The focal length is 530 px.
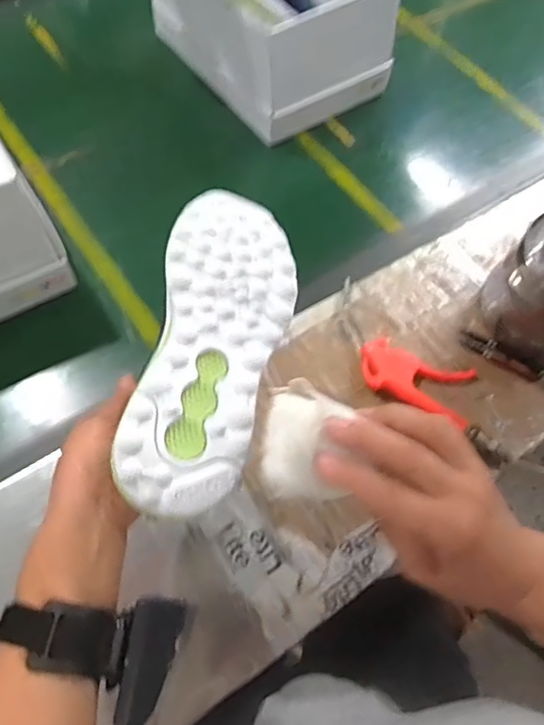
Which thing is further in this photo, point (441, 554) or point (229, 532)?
point (229, 532)

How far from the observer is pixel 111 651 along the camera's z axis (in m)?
0.312

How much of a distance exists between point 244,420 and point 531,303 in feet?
1.213

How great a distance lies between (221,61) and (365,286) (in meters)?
0.408

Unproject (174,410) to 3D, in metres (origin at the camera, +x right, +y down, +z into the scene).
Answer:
(-0.062, 0.031, 0.332)

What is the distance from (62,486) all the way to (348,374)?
0.340m

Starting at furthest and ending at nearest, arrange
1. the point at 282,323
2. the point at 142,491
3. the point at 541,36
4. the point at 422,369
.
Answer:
the point at 541,36, the point at 422,369, the point at 282,323, the point at 142,491

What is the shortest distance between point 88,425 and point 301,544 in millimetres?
245

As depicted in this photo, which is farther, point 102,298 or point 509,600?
point 102,298

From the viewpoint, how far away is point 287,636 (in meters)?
0.464

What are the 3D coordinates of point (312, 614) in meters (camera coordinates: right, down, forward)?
(0.036, 0.227, 0.472)

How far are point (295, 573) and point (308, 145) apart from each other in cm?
60.8

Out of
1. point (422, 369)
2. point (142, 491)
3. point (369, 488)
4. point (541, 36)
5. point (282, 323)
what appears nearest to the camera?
point (369, 488)

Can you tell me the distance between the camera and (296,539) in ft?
1.630

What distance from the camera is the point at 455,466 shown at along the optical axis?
0.930 ft

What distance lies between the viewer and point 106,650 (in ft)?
1.018

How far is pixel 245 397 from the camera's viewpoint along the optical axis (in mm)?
351

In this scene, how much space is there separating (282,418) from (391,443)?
61mm

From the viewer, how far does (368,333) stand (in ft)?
1.977

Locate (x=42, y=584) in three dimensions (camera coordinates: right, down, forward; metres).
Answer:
(-0.134, 0.130, 0.306)

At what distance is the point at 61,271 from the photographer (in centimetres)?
59.9

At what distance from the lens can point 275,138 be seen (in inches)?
29.85

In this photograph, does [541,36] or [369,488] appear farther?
[541,36]
